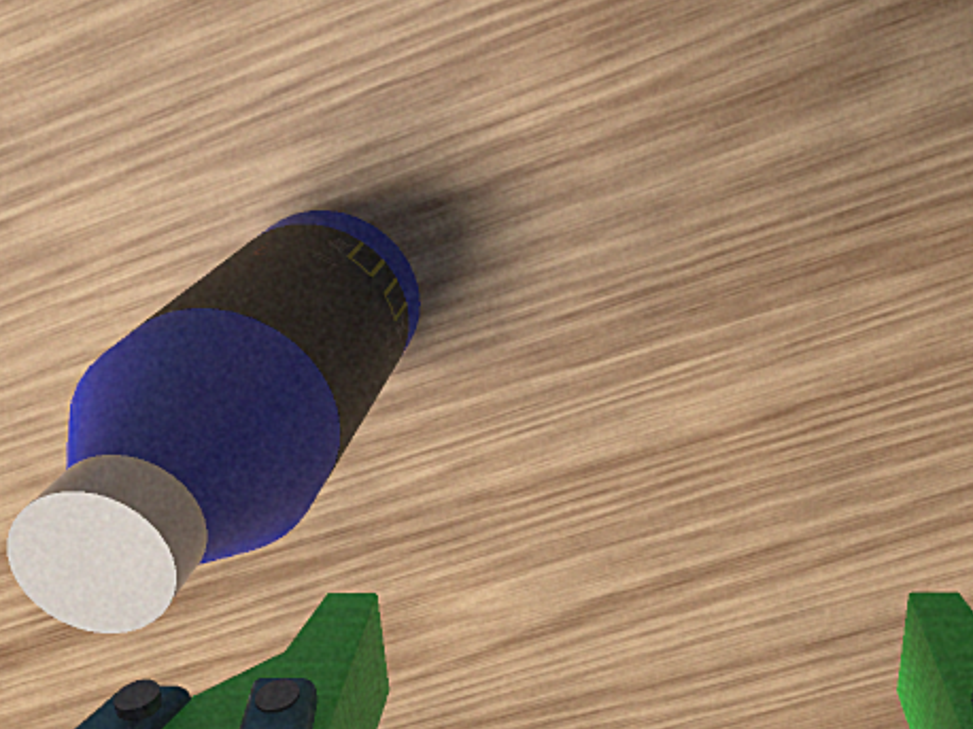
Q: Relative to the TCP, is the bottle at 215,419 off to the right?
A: no
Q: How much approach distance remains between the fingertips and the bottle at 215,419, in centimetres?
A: 7.0 cm from the fingertips.
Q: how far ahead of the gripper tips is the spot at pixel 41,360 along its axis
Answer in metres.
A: 0.183 m forward.
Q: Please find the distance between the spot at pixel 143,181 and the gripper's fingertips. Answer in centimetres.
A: That's about 23.5 cm.
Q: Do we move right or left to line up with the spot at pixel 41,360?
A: It's left for the spot at pixel 41,360.
